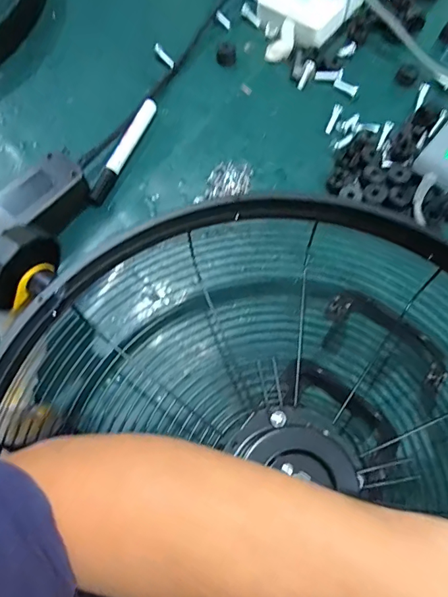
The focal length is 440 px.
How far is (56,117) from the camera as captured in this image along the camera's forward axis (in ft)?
1.712

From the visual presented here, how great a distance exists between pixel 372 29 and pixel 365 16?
0.019 metres

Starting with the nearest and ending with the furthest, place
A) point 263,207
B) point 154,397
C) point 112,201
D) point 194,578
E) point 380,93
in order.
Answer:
point 194,578
point 263,207
point 154,397
point 112,201
point 380,93

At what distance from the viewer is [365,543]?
231 millimetres

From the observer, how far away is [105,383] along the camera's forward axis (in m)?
0.416

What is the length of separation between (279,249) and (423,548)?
252 millimetres

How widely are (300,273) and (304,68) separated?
11.32 inches

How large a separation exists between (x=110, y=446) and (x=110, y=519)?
50 millimetres

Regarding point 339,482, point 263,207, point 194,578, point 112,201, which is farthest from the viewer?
point 112,201

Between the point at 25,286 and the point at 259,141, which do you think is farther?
the point at 259,141

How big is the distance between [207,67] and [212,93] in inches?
1.65

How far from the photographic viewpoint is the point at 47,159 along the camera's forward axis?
1.503 feet

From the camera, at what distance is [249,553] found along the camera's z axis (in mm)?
226

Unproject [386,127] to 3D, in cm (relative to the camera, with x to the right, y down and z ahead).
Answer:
(19.0, -20.0, 51.0)

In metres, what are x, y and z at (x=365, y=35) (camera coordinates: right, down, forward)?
(0.177, -0.330, 0.546)

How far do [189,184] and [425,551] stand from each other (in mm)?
398

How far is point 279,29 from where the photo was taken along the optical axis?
550mm

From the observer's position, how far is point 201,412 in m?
0.408

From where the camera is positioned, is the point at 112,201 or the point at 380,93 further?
the point at 380,93

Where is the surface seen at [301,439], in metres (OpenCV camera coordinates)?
(0.057, 0.104, 0.320)

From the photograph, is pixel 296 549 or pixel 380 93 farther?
pixel 380 93

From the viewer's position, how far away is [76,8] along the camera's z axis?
1.872 feet

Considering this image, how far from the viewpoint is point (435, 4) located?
1.854 ft
